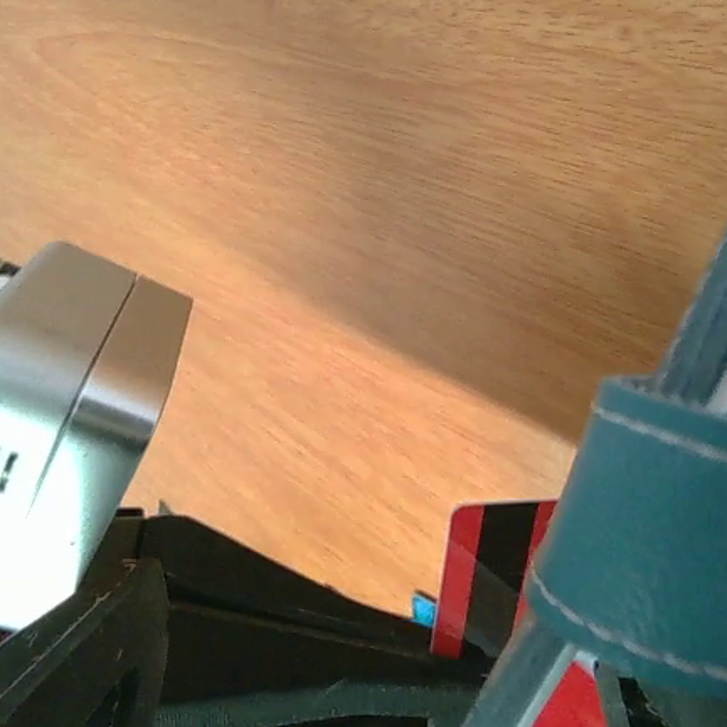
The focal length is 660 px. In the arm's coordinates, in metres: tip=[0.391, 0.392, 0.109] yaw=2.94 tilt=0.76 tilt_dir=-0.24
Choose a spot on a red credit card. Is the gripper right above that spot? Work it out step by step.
Red credit card: pixel (492, 544)
Where the gripper would land: (652, 383)
Offset right in the picture: about -0.005 m
Offset up in the picture: about -0.016 m
Picture right, in the arm's axes = (cos(yaw), sin(yaw)) = (cos(2.94), sin(2.94)) = (-0.980, 0.200)
Picture up, in the arm's axes = (-sin(yaw), cos(yaw)) = (-0.200, -0.980)
Move = offset right * picture right + offset up * picture up = -0.005 * (-0.980, 0.200) + (-0.016) * (-0.200, -0.980) = (0.008, 0.015) m
New position = tip + move = (0.391, 0.392) + (0.008, 0.015) = (0.399, 0.407) m
Distance to move = sqrt(0.008^2 + 0.015^2) = 0.017 m
Lined up (within 0.02 m)? 0.017 < 0.02, so yes
